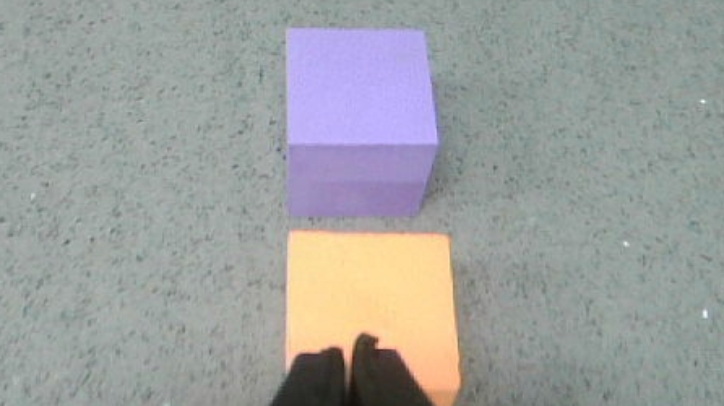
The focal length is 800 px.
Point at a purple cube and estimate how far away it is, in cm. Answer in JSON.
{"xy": [361, 99], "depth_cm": 32.1}
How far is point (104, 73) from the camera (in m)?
0.395
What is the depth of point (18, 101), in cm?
38.4
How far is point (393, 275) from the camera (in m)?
0.282
